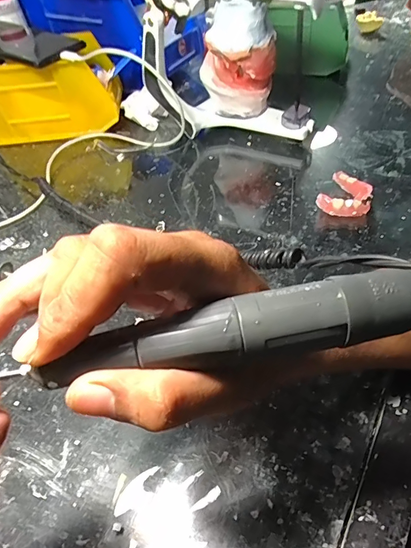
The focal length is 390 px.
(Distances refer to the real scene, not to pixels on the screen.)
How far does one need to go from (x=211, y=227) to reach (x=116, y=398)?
28.8cm

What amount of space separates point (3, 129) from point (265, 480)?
0.528 metres

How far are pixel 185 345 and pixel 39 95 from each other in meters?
0.491

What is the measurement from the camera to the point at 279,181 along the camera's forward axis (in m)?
0.441

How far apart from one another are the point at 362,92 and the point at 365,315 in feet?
1.780

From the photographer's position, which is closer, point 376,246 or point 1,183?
point 376,246

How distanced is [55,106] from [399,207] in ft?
1.389

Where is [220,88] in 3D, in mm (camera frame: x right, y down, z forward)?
(22, -208, 482)

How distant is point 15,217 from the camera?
44.6cm

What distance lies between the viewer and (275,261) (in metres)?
0.213

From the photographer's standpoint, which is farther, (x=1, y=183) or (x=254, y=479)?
(x=1, y=183)

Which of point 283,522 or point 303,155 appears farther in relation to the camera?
point 303,155

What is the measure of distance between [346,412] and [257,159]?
1.207ft

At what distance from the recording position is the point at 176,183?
18.32 inches

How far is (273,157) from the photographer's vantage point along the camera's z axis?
0.512 metres

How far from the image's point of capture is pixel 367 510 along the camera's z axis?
0.202 metres

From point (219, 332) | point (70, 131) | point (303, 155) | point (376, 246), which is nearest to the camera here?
point (219, 332)

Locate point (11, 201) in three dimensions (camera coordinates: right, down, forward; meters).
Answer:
(-0.206, -0.073, 0.472)

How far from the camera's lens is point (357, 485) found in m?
0.213

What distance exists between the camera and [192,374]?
0.138m

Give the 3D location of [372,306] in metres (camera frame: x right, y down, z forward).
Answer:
(0.062, 0.012, 0.138)

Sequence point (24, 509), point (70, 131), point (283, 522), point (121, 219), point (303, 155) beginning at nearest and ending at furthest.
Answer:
point (283, 522)
point (24, 509)
point (121, 219)
point (303, 155)
point (70, 131)

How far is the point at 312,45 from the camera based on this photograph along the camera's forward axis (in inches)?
23.80
